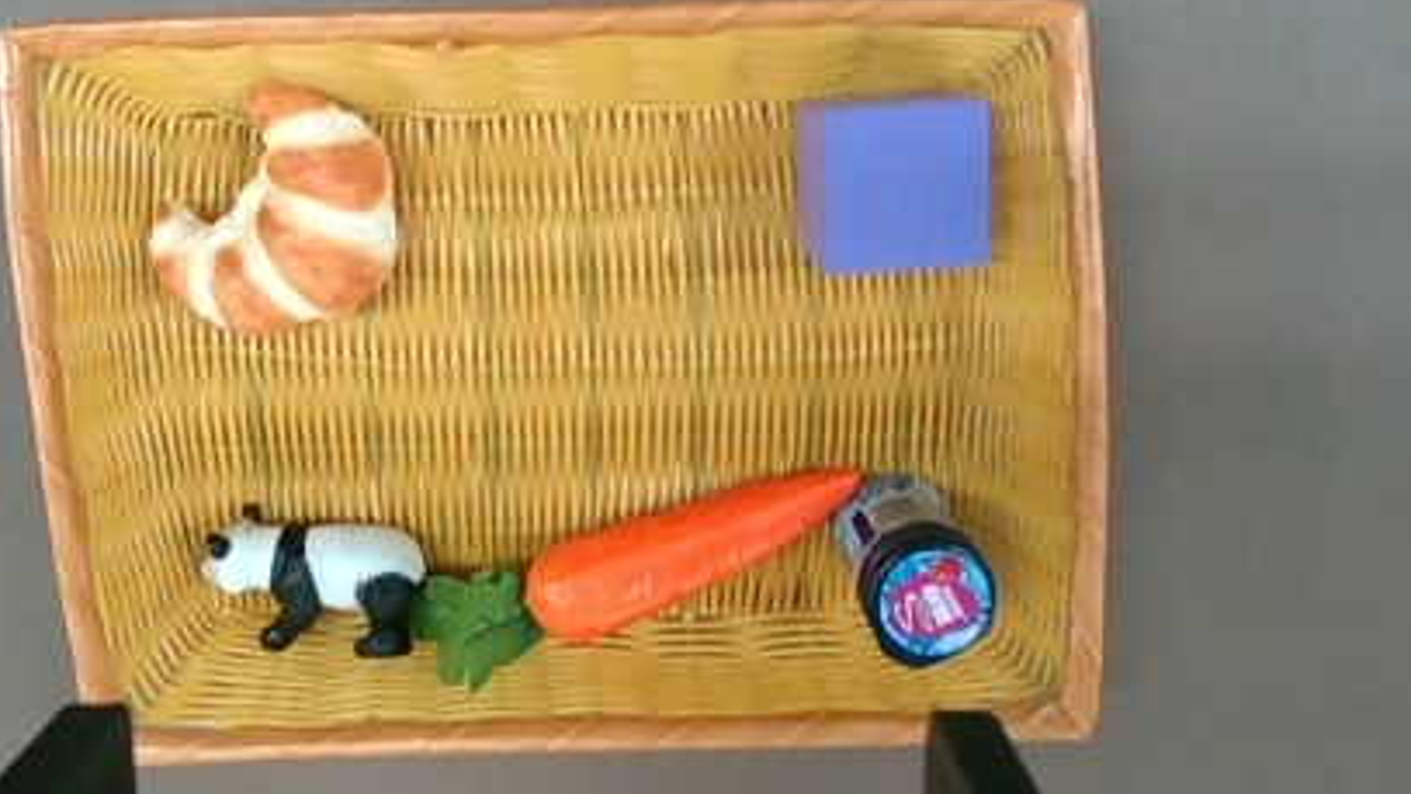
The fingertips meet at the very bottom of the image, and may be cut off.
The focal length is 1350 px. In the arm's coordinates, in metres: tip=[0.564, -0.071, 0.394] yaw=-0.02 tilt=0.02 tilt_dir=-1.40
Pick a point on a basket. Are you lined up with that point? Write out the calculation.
Basket: at (608, 338)
Where the gripper would land: (586, 328)
Offset right in the picture ≈ 0.009 m
Offset up in the picture ≈ -0.005 m
Picture right, in the arm's axes = (cos(yaw), sin(yaw)) = (cos(-0.02), sin(-0.02)) = (1.000, -0.020)
Picture up, in the arm's axes = (-sin(yaw), cos(yaw)) = (0.020, 1.000)
Move = offset right × picture right + offset up × picture up = 0.009 × (1.000, -0.020) + (-0.005) × (0.020, 1.000) = (0.009, -0.005) m
Target = tip + move = (0.564, -0.071) + (0.009, -0.005) = (0.573, -0.076) m
Distance to move = √(0.009² + (-0.005)²) = 0.010 m
Lined up (within 0.02 m)? 0.010 < 0.02, so yes
